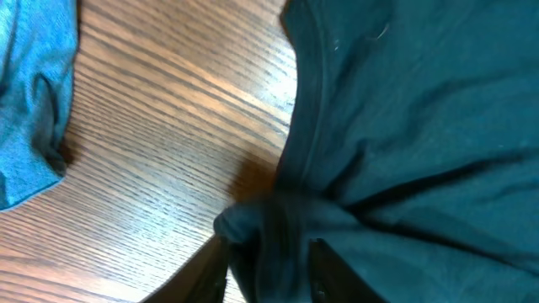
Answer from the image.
State the distance between the gripper fingertips and the cloth at column 38, row 21. Round it.
15 cm.
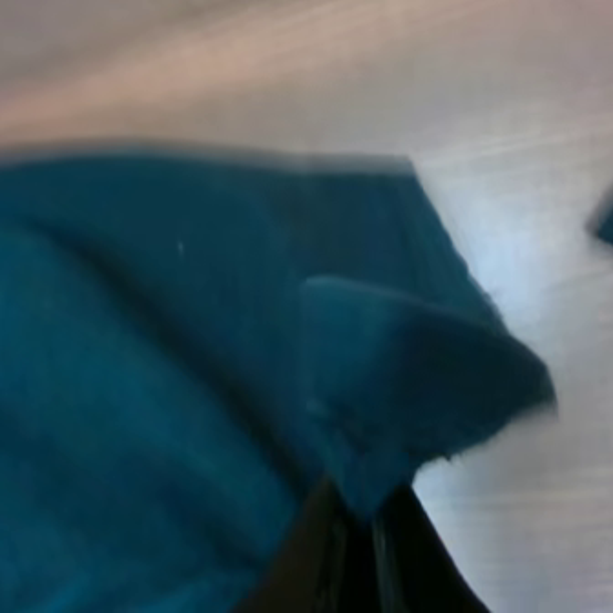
State the distance between the gripper fingertips and the cloth at column 119, row 336. Round it.
30 cm.
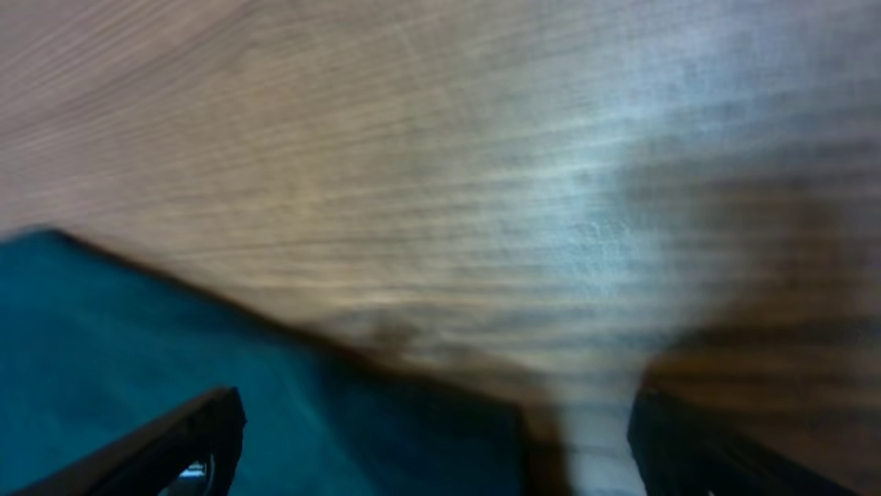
State the distance between the gripper fingertips and the navy garment at column 120, row 342. Round it.
17 cm.
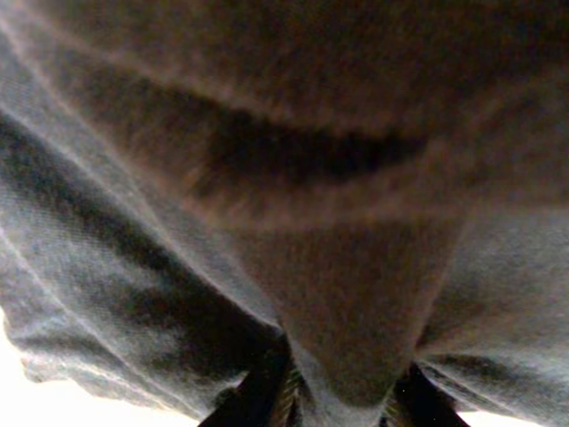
State the distance between the gripper fingertips and the fabric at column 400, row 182. Round it.
5 cm.
